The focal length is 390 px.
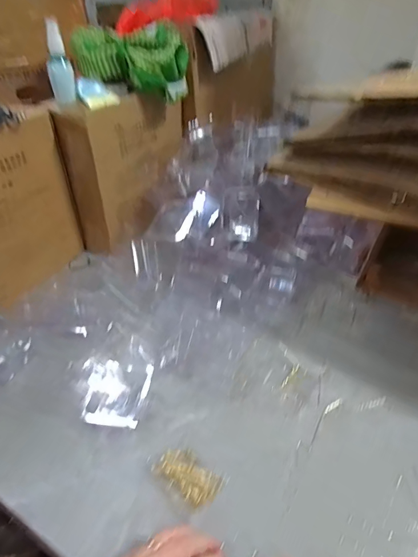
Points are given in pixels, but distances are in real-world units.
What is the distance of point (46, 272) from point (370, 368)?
565mm

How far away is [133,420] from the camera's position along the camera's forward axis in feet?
1.553

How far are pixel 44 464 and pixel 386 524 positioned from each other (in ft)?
1.226

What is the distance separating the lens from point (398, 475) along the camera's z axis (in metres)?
0.431

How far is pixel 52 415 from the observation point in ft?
1.667

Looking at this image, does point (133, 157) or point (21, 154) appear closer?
point (21, 154)

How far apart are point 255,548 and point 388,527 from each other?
13.4 cm

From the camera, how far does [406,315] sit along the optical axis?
636 mm

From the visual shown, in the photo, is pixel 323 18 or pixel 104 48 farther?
pixel 323 18

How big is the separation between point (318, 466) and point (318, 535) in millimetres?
70

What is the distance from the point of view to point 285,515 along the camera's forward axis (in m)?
0.404

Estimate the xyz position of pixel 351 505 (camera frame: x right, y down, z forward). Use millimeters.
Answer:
(148, 237, 410)

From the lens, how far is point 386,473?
43.3 centimetres

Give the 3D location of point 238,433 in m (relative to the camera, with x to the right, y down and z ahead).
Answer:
(0.035, 0.186, 0.473)

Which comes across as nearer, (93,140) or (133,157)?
(93,140)

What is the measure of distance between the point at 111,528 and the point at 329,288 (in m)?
0.488

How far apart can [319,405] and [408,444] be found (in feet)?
0.349

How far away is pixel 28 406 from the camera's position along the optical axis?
52.1cm

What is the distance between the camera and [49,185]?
27.01 inches

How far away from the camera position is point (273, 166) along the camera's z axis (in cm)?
60.4

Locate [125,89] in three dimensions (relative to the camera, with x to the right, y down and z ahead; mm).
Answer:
(-156, -351, 733)

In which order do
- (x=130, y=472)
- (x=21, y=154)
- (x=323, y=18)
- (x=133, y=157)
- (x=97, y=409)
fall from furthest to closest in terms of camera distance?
(x=323, y=18), (x=133, y=157), (x=21, y=154), (x=97, y=409), (x=130, y=472)

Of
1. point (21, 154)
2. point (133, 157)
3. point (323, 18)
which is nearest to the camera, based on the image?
point (21, 154)
